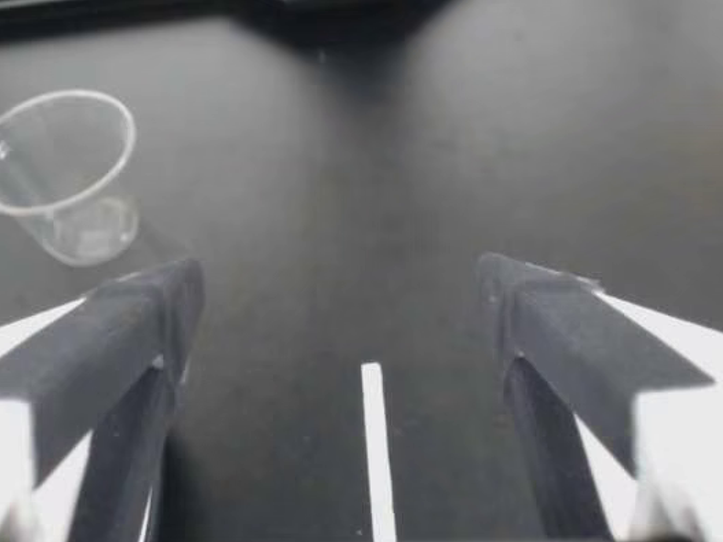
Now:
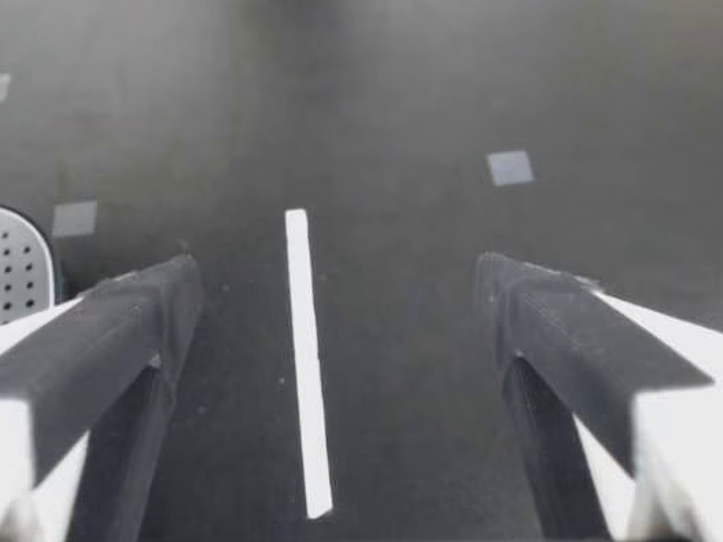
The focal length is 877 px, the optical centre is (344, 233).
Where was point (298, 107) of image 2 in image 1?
[374, 265]
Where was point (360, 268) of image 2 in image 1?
[432, 423]
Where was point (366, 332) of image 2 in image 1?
[439, 487]
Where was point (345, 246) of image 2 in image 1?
[418, 401]
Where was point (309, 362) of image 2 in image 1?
[385, 516]
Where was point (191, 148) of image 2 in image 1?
[276, 304]
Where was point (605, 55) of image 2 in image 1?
[661, 217]
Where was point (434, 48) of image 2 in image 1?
[499, 209]
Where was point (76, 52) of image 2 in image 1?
[172, 210]
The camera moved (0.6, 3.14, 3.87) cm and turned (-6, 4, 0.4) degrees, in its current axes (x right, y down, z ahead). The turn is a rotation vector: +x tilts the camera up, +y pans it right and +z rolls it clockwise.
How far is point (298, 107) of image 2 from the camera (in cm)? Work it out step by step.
Match in image 1: (374, 265)
Lens distortion: small
Corrected for the turn = (374, 265) rotated by (6, -4, -0.4) degrees = (313, 173)
Shift in y = 173 - 107 = 66 px
Pixels from centre = 173 - 233 = -60 px
Depth = (focal length × move down - pixels from centre × move ahead) / shift = (877 × 3.14 - (-60) × 3.87) / 66 = (2753.78 - (-232.2)) / 66 = 2985.98 / 66 = 45.2 cm
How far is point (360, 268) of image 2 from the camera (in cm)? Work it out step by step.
Match in image 1: (432, 423)
Lens distortion: small
Corrected for the turn = (432, 423) rotated by (6, -4, -0.4) degrees = (370, 328)
Shift in y = 328 - 268 = 60 px
Pixels from centre = 328 - 233 = 95 px
Depth = (focal length × move down - pixels from centre × move ahead) / shift = (877 × 3.14 - 95 × 3.87) / 60 = (2753.78 - 367.65) / 60 = 2386.13 / 60 = 39.8 cm
